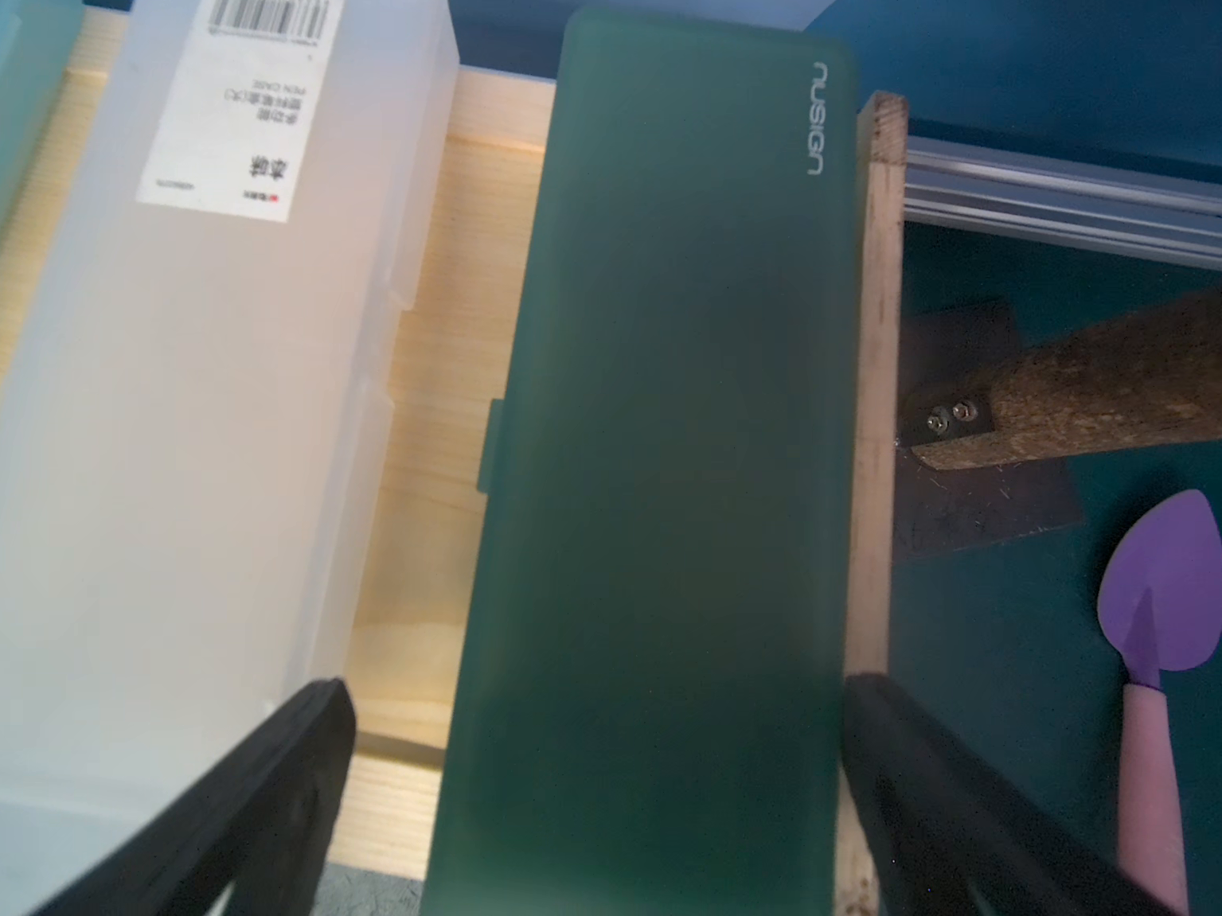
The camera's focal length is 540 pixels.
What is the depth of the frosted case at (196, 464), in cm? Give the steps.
Actual size ≈ 8.3 cm
Edges: (1, 396), (369, 526)
Size in the image = √((369 − 1)² + (526 − 396)²) = 390 px
Distance = focal length × actual size ÷ size in the image = 540 × 8.3 ÷ 390 = 11.5 cm
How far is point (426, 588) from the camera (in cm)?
13.6
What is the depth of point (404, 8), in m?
0.133
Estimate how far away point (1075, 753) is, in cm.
31.6
